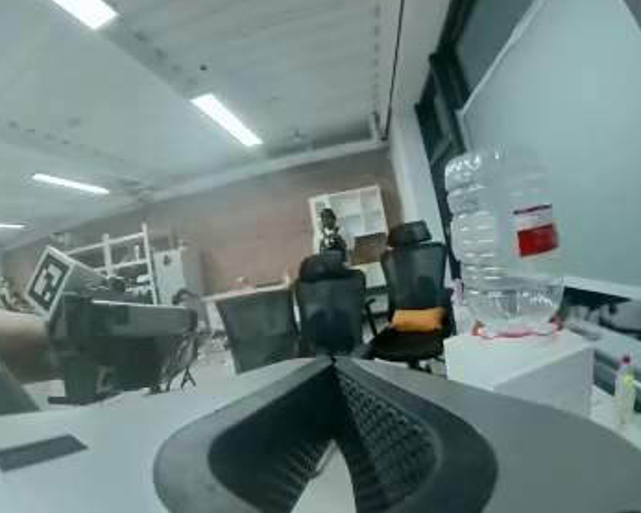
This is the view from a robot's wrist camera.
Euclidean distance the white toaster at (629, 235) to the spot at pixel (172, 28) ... Not visible
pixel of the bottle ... (505, 238)
